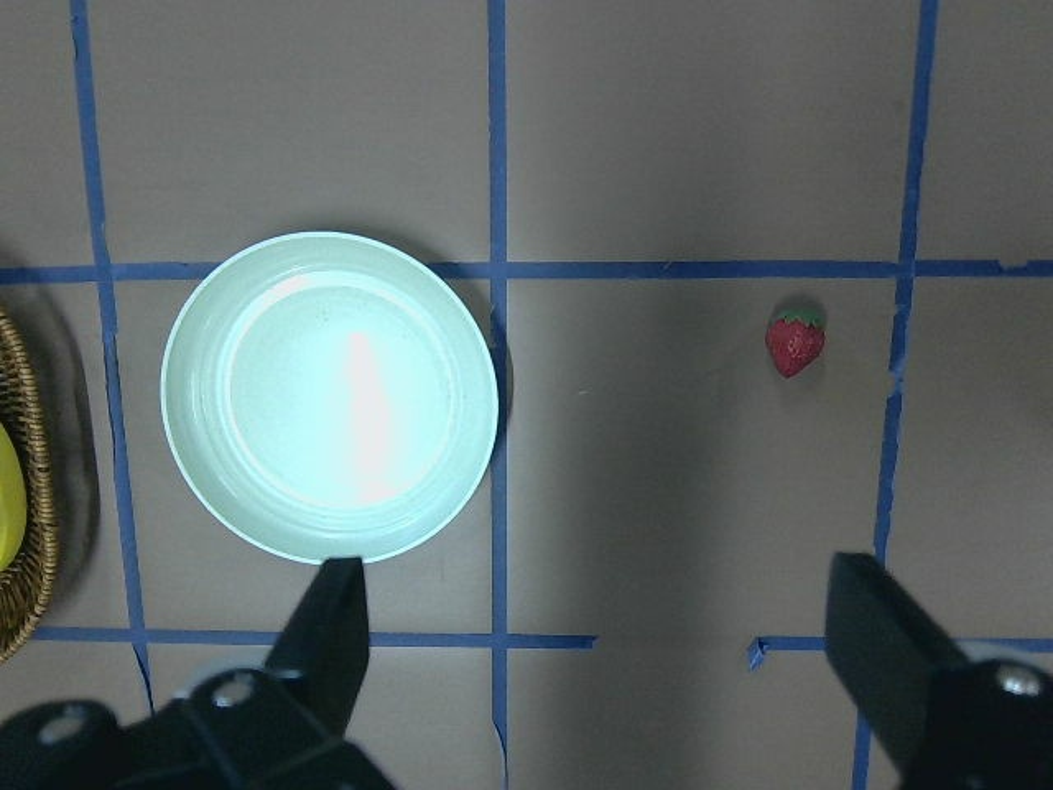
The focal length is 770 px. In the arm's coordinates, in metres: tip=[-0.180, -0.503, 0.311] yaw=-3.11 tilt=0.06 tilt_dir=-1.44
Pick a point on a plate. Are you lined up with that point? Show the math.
Plate: pixel (331, 387)
Going straight down, the gripper lands at: (574, 379)
Offset right in the image ≈ -0.147 m
Offset up in the image ≈ -0.001 m
Image right, in the arm's axes = (cos(yaw), sin(yaw)) = (cos(-3.11), sin(-3.11)) = (-1.000, -0.032)
Image up, in the arm's axes = (-sin(yaw), cos(yaw)) = (0.032, -1.000)
Move = offset right · image right + offset up · image up = -0.147 · (-1.000, -0.032) + (-0.001) · (0.032, -1.000) = (0.147, 0.006) m
Goal = tip + move = (-0.180, -0.503) + (0.147, 0.006) = (-0.033, -0.497) m
Distance to move = √(0.147² + 0.006²) = 0.147 m
Lined up (within 0.02 m)? 0.147 ≥ 0.02, so no
